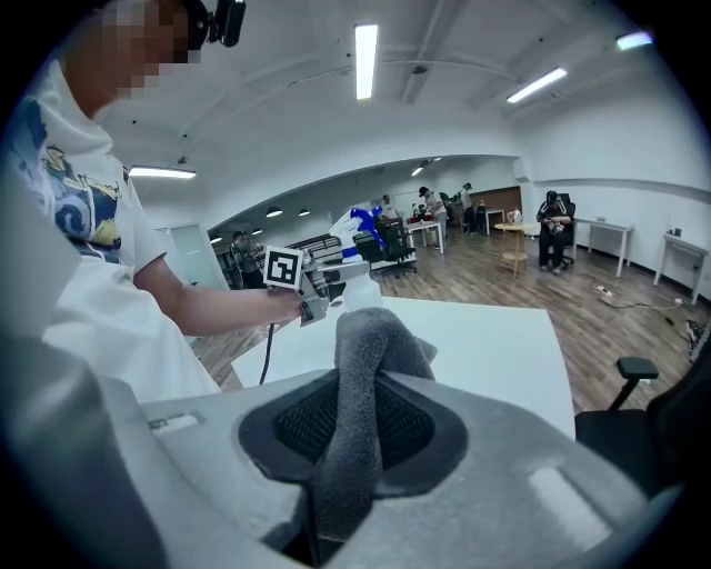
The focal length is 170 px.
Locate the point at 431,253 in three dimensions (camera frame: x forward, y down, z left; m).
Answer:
(3.795, -0.772, -1.755)

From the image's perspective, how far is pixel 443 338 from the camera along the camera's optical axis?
422 mm

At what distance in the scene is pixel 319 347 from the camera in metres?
0.515

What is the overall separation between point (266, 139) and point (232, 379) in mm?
4100

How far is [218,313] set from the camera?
0.263 meters

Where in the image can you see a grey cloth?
(366, 378)

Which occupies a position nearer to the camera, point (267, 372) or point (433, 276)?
point (267, 372)

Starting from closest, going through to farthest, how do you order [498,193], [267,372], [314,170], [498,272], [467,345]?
[467,345] → [267,372] → [498,272] → [314,170] → [498,193]

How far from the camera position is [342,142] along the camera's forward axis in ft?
8.645

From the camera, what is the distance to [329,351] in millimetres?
488

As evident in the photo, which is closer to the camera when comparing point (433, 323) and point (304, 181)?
point (433, 323)

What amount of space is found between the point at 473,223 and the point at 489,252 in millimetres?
2552

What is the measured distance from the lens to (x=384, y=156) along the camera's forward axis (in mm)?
2756

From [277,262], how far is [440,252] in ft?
13.560

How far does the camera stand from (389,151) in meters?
2.720

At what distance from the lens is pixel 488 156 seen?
2650 mm

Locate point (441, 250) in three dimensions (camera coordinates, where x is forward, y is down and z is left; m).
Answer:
(3.696, -0.843, -1.973)

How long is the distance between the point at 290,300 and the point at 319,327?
34.8 centimetres
